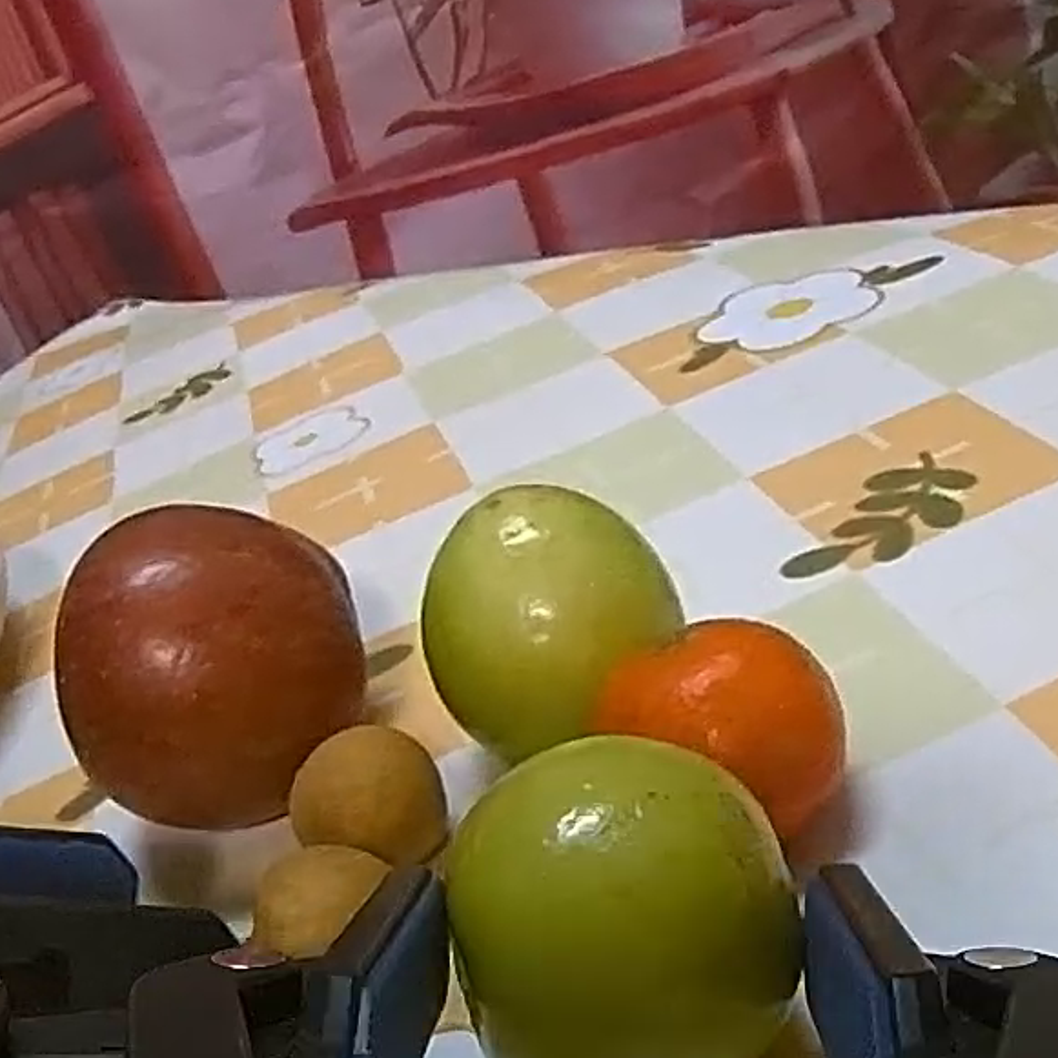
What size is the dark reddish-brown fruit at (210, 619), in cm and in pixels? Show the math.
Physical span ~ 5.9 cm
Edge pixels: (210, 507), (210, 827)
Apparent span = 827 - 507 = 320 px
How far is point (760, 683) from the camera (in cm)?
19.5
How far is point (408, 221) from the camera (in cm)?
92.0
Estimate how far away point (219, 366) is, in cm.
52.9
